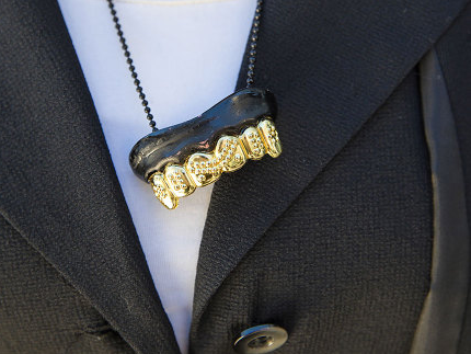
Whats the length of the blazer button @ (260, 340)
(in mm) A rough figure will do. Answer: 21 millimeters
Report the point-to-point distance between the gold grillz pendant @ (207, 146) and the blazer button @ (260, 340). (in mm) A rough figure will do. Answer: 83 millimeters
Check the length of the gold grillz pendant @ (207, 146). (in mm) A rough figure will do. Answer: 55 millimeters
